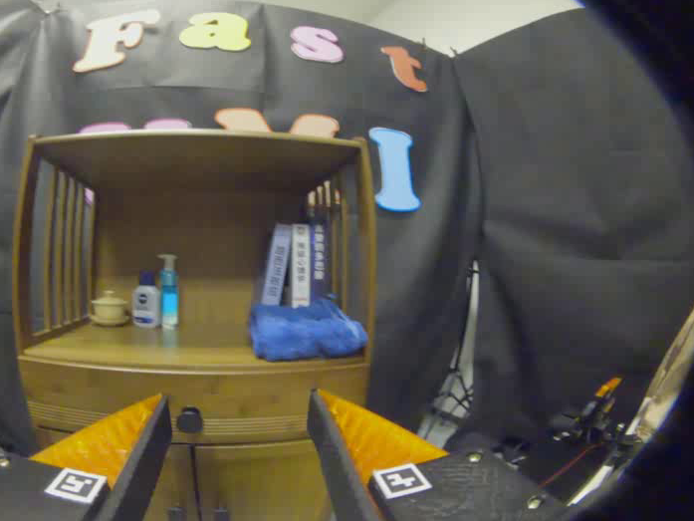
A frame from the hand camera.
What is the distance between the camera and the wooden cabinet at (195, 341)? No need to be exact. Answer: 52 cm
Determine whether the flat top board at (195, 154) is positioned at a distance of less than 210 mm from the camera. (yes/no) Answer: no
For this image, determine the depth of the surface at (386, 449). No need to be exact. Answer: 9 cm
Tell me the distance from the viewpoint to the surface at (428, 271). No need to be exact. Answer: 103 cm
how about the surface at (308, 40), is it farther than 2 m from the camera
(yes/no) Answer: no
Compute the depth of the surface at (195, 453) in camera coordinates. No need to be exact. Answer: 36 cm
